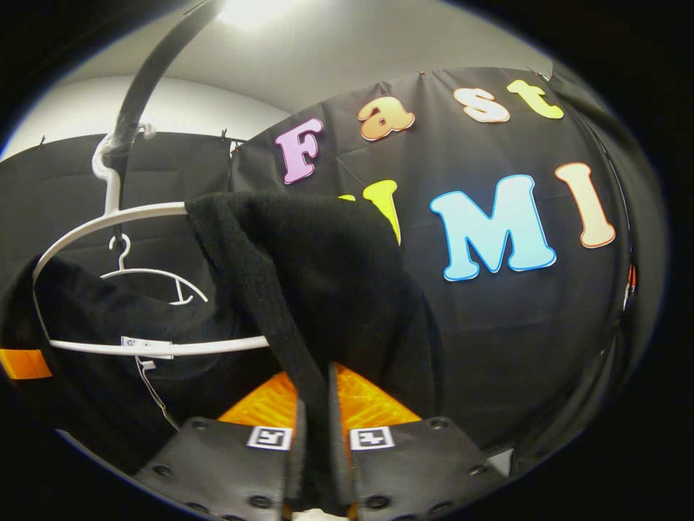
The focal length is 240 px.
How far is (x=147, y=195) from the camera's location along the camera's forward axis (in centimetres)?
69.3

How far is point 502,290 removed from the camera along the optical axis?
0.51 m

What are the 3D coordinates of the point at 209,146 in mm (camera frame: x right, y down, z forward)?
(-741, -737, 975)

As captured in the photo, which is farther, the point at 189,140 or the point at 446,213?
the point at 189,140

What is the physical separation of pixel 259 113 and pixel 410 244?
8.910 ft

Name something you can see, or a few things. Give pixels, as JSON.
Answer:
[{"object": "garment", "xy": [317, 268]}]

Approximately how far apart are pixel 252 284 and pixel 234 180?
47.96 inches

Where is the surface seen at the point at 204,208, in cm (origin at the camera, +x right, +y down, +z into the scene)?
(-6.8, -3.0, 9.4)

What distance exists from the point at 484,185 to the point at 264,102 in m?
2.81

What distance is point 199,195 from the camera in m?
0.92

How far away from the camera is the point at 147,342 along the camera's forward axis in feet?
0.33

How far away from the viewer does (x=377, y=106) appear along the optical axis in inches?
28.95

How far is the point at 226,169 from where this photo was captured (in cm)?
105.8

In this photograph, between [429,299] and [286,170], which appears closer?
[429,299]

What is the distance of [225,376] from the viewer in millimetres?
113

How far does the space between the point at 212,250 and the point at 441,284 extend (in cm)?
61.6

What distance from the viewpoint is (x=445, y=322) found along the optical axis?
0.59m

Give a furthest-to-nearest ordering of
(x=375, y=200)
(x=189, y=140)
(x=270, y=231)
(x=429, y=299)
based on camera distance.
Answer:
1. (x=189, y=140)
2. (x=375, y=200)
3. (x=429, y=299)
4. (x=270, y=231)
